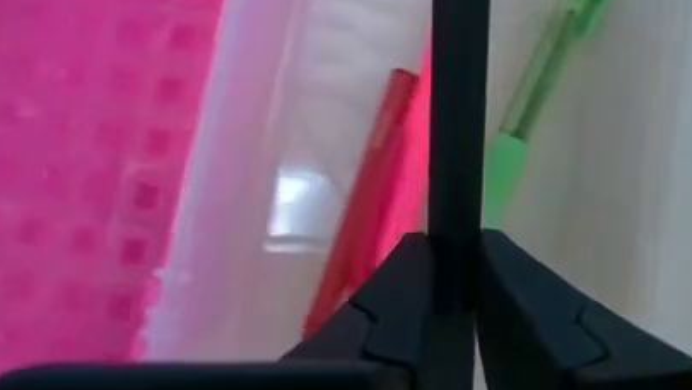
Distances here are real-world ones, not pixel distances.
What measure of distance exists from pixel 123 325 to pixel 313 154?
0.076m

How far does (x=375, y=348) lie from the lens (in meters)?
0.063

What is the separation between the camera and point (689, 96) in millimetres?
153

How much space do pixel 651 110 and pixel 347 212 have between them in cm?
9.4

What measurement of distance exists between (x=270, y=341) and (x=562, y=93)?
0.112 metres

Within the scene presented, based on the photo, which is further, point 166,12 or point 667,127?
point 166,12

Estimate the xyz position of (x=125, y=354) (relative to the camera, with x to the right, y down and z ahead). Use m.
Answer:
(-0.064, 0.047, 0.173)

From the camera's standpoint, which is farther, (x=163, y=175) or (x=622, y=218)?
(x=163, y=175)

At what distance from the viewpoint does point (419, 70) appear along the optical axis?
161 millimetres

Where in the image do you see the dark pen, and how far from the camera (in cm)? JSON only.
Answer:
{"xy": [457, 243], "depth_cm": 9.8}

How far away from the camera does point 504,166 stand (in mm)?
150

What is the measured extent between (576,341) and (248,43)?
115 mm

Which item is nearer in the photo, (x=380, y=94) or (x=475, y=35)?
(x=475, y=35)

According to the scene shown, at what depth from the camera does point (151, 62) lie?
0.588 ft

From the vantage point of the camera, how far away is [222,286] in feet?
0.512

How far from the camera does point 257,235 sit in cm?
16.5

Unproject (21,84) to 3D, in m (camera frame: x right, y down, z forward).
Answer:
(-0.103, -0.036, 0.186)

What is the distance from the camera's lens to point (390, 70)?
0.165 metres
